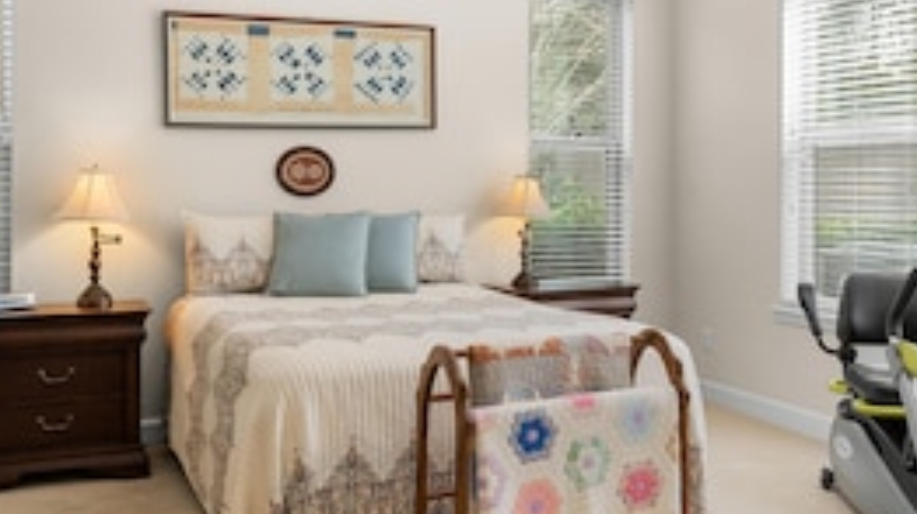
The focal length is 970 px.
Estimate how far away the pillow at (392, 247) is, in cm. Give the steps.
Endpoints: (393, 213), (391, 293)
Actual size ≈ 38.8 cm
Size in pixels = √((393 - 391)² + (293 - 213)²) = 80 px
Depth = focal length · actual size / size in pixels = 970 · 38.8 / 80 = 470.4 cm
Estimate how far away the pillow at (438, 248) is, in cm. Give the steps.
Endpoints: (441, 213), (441, 283)
Actual size ≈ 35.7 cm
Size in pixels = 283 - 213 = 70 px
Depth = focal length · actual size / size in pixels = 970 · 35.7 / 70 = 494.7 cm
